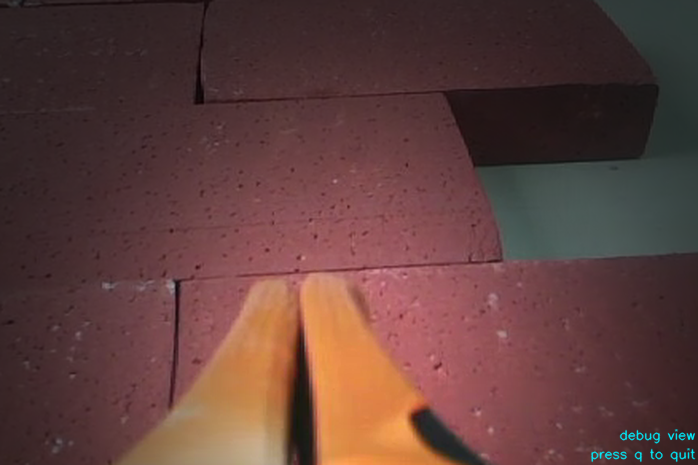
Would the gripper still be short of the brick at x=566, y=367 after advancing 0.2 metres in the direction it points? No.
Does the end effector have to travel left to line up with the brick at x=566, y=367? No.
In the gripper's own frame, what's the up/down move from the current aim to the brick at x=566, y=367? Down: 0.091 metres.
